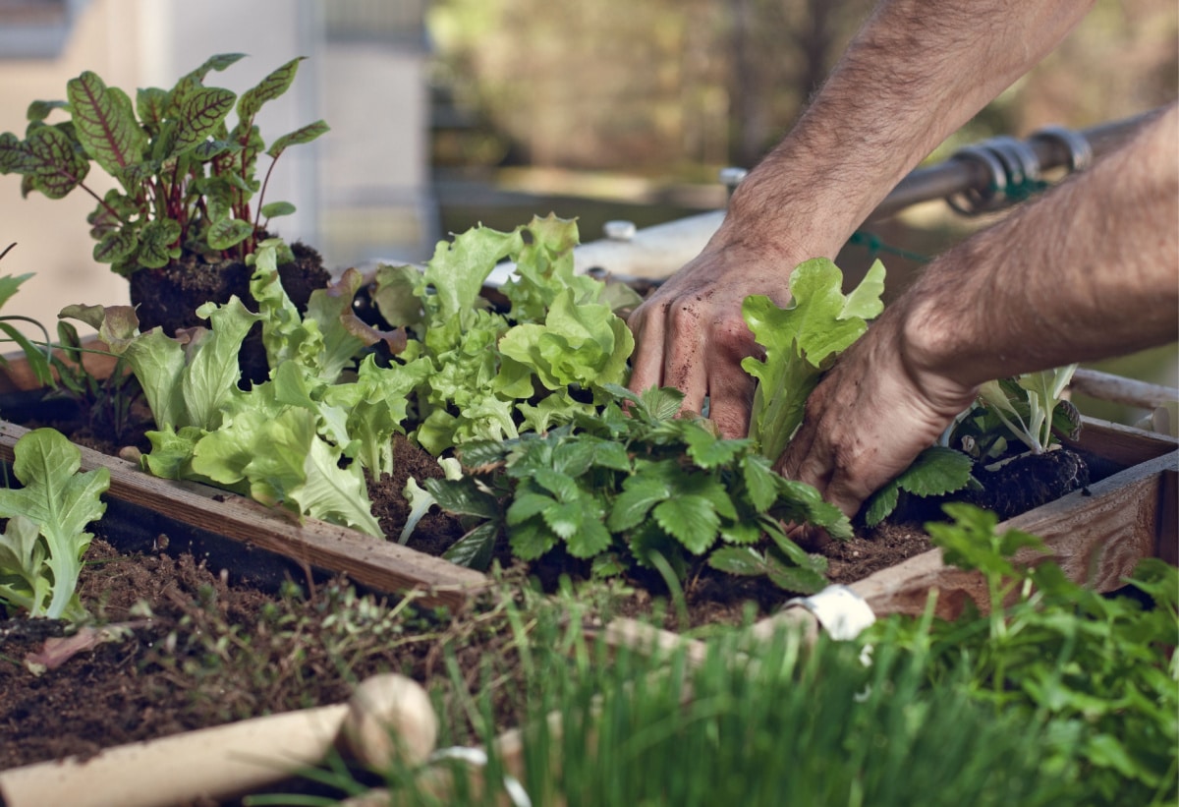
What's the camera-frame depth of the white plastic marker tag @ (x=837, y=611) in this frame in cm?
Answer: 104
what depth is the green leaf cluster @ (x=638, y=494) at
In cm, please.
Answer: 108
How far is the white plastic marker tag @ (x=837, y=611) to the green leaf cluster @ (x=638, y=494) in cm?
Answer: 13
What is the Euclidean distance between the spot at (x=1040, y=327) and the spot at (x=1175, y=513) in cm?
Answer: 27
